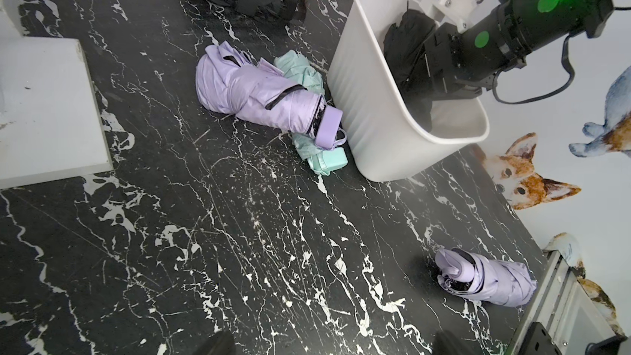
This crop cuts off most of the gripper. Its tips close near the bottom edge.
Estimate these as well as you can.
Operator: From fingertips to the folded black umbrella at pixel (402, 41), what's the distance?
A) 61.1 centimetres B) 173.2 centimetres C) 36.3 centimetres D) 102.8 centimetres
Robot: C)
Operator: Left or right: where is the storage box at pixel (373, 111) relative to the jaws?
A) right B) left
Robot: A)
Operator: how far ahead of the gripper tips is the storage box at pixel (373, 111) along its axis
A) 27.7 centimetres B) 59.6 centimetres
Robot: A)
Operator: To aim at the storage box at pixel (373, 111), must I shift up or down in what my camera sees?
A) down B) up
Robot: B)
